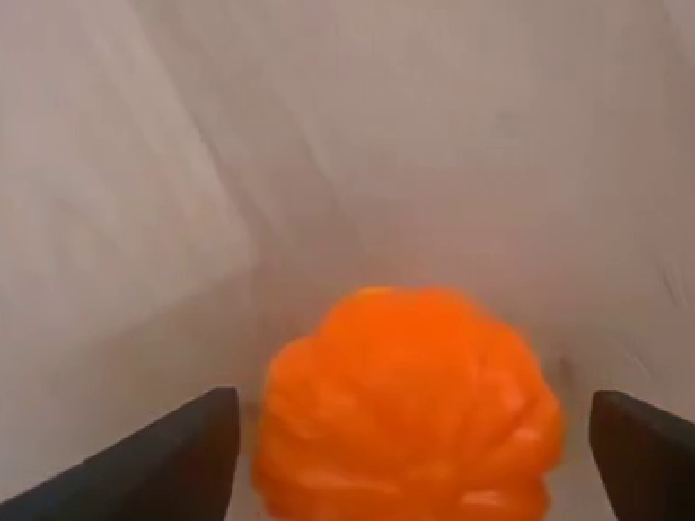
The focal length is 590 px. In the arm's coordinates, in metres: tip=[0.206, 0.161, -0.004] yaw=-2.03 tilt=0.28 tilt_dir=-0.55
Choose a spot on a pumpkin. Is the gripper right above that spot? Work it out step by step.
Pumpkin: pixel (413, 419)
Spot straight below the gripper: (429, 414)
Error right in the picture ≈ -0.005 m
Error up in the picture ≈ 0.005 m
Picture right, in the arm's axes = (cos(yaw), sin(yaw)) = (cos(-2.03), sin(-2.03)) = (-0.443, -0.896)
Picture up, in the arm's axes = (-sin(yaw), cos(yaw)) = (0.896, -0.443)
Move = error right * picture right + error up * picture up = -0.005 * (-0.443, -0.896) + 0.005 * (0.896, -0.443) = (0.007, 0.002) m
Goal = tip + move = (0.206, 0.161) + (0.007, 0.002) = (0.213, 0.163) m
Distance to move = sqrt(0.007^2 + 0.002^2) = 0.007 m
Lined up (within 0.02 m)? 0.007 < 0.02, so yes
